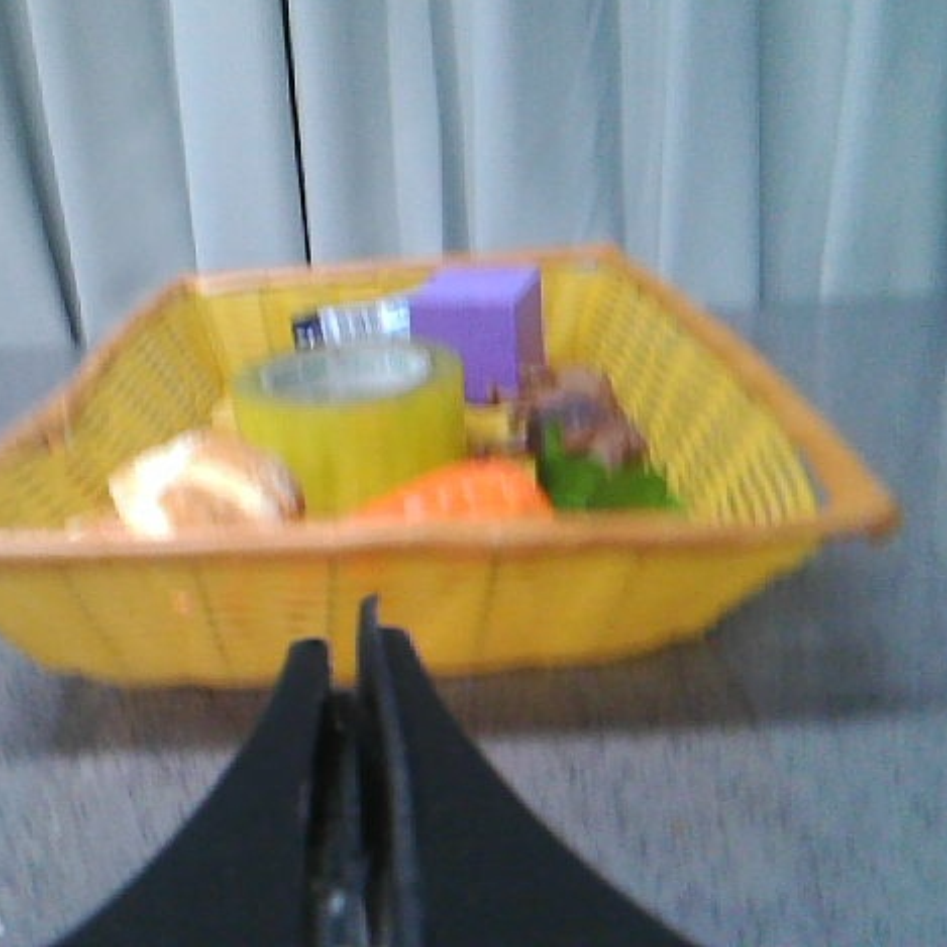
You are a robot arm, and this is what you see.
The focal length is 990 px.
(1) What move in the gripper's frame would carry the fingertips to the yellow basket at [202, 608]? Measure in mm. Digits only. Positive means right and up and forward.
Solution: -42, -76, 153
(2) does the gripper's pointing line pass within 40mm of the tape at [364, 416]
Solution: No
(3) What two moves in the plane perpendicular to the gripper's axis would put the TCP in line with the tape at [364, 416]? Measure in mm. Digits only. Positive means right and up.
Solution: 8, -69
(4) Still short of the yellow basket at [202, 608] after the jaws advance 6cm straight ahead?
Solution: Yes
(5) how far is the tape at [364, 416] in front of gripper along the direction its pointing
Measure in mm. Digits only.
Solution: 302
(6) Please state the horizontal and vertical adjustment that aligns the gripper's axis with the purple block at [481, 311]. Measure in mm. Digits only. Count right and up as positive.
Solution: 73, -51
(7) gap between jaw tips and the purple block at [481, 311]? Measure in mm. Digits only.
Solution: 431
